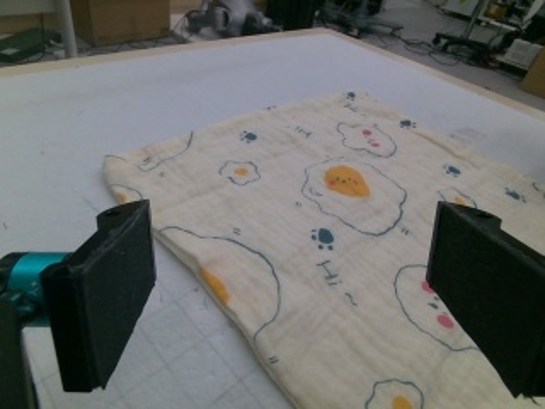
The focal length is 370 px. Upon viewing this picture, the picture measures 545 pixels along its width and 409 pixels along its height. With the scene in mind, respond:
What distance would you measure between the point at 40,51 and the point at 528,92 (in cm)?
313.0

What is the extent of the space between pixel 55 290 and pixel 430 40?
13.302ft

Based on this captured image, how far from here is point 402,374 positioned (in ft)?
0.53

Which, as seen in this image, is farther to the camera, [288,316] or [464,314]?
[288,316]

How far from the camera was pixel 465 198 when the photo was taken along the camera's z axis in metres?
0.29

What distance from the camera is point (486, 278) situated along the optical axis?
0.261 feet

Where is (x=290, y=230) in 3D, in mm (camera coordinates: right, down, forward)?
(10, 16, 221)

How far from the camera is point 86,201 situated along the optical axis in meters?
0.21

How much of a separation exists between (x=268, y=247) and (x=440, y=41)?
375.8 centimetres

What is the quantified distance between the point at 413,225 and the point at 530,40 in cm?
360.3

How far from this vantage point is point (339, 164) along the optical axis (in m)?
0.29

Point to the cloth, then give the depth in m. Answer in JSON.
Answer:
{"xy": [338, 224], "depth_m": 0.235}

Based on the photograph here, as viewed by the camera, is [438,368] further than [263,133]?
No

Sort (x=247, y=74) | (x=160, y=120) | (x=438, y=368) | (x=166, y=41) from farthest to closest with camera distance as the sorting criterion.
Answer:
(x=166, y=41) → (x=247, y=74) → (x=160, y=120) → (x=438, y=368)

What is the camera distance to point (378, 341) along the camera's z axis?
0.567 feet

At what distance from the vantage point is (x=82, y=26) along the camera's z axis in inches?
80.43

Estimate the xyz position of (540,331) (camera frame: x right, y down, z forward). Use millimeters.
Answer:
(46, 22, 65)

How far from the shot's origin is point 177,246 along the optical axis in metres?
0.20
